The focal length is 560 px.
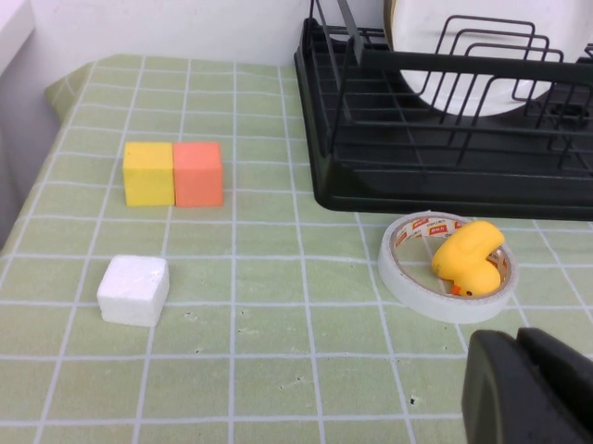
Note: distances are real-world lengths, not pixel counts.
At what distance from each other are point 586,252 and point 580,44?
0.690ft

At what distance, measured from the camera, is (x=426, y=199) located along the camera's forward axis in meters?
0.46

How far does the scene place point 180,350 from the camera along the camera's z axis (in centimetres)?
34.5

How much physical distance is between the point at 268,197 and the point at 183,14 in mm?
287

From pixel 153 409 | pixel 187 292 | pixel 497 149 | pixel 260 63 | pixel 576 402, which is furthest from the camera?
pixel 260 63

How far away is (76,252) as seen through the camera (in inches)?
15.88

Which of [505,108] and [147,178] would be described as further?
[505,108]

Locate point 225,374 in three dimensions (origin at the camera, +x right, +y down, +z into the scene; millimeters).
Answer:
(-40, 86, 334)

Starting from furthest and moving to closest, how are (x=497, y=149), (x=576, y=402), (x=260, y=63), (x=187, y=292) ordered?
(x=260, y=63), (x=497, y=149), (x=187, y=292), (x=576, y=402)

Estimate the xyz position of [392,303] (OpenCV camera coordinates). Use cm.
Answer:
(6.9, 5.1, 38.8)

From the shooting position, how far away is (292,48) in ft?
2.18

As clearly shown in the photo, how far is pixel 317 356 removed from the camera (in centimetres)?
34.9

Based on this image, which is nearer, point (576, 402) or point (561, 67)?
point (576, 402)

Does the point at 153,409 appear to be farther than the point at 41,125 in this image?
No

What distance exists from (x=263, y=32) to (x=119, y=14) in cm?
16.2

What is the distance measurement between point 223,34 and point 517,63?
14.64 inches

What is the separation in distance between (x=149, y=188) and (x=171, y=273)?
0.268 feet

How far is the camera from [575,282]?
1.366ft

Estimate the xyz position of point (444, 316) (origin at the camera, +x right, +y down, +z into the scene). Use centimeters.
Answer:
(10.1, 5.9, 37.6)

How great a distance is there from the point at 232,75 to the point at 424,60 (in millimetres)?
324

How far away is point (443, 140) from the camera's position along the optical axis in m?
0.52

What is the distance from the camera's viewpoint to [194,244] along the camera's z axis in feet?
1.37

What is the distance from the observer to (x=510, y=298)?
39.9cm
